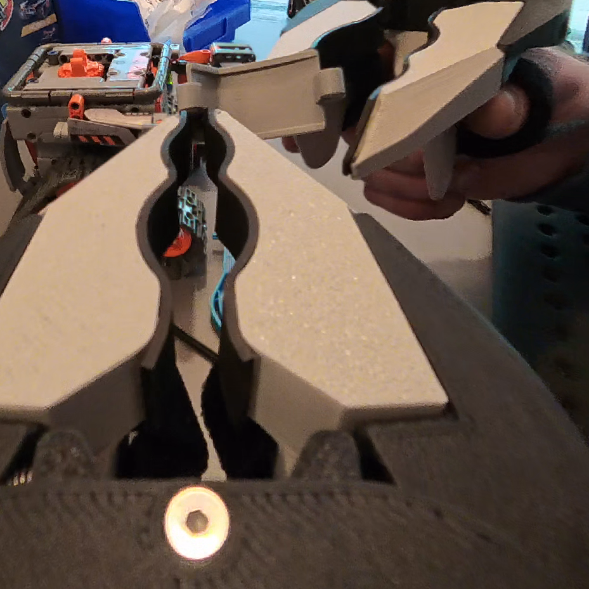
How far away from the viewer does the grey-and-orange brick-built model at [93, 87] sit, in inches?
Approx. 10.3 inches.
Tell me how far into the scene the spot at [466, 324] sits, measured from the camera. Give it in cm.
Approx. 8.3 centimeters.
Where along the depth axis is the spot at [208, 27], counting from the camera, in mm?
Approx. 513 millimeters.
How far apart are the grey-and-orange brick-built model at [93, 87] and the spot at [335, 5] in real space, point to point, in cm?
Approx. 14.4 centimeters.
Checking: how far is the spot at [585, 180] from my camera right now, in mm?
Approx. 285 millimeters.
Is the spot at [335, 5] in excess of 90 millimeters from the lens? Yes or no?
Yes.
